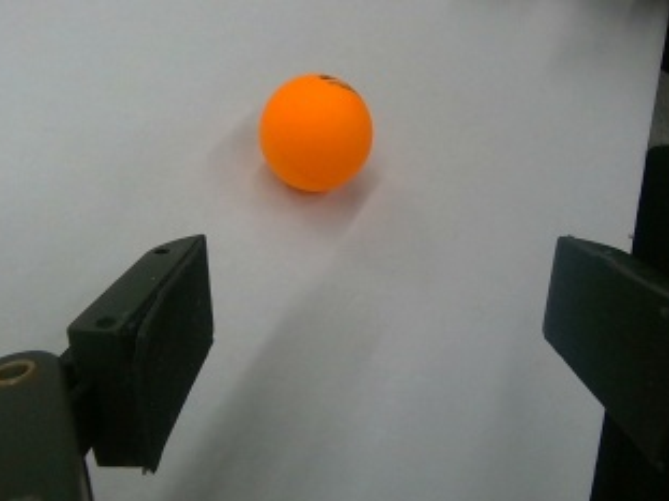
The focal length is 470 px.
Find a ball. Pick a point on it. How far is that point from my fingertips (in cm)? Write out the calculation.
Where the fingertips would meet: pixel (373, 266), depth ≈ 11.2 cm
Ball: pixel (315, 130), depth ≈ 15.0 cm
Forward = object depth - fingertip depth = 15.0 - 11.2 = 3.8 cm
Right of the fingertips ≈ -1.5 cm
Down from the fingertips ≈ -4.3 cm
Total distance = √(forward² + right² + down²) = √(3.8² + (-1.5)² + (-4.3)²) = 5.9 cm
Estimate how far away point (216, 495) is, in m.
0.12
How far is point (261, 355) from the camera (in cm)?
14.5
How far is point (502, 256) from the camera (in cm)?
18.0
